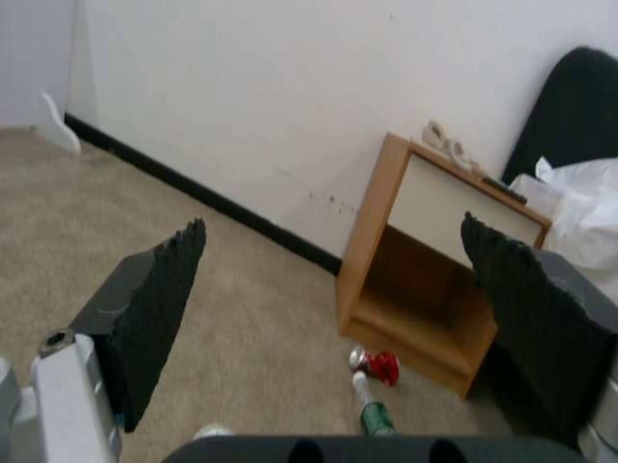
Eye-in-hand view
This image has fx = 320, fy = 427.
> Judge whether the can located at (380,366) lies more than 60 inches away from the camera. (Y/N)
N
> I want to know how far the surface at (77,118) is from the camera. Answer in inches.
43.8 inches
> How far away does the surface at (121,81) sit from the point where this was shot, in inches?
42.5 inches
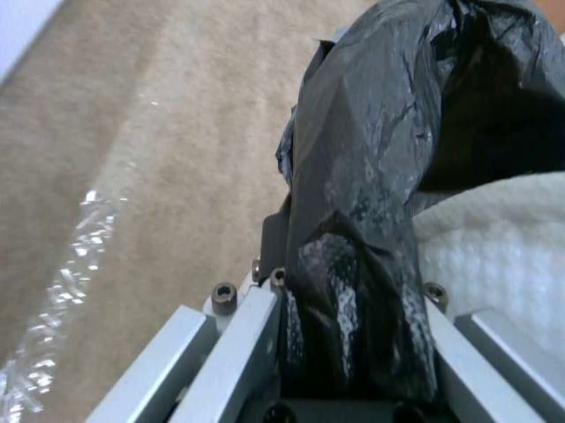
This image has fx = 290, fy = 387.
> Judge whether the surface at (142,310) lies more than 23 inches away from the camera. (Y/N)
N
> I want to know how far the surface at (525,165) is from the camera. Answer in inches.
6.6 inches
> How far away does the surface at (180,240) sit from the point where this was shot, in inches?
17.7 inches
